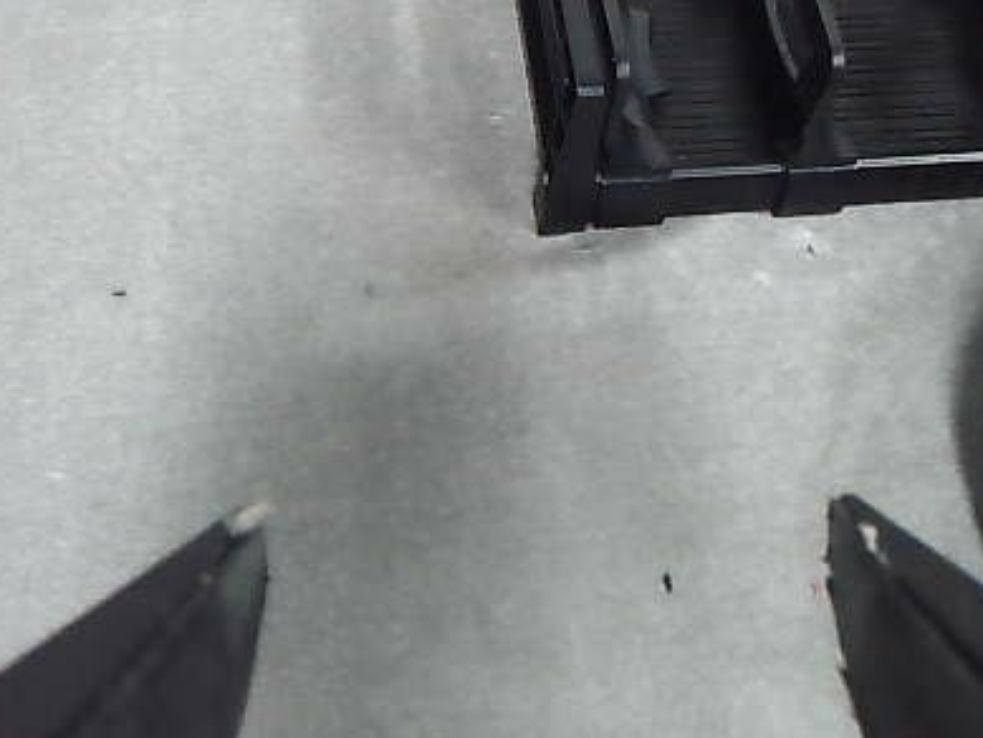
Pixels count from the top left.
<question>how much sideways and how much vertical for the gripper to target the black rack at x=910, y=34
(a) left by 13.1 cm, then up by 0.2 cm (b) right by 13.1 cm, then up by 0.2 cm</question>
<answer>(b) right by 13.1 cm, then up by 0.2 cm</answer>
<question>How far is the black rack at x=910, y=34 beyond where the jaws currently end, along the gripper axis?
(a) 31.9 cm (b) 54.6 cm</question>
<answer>(a) 31.9 cm</answer>
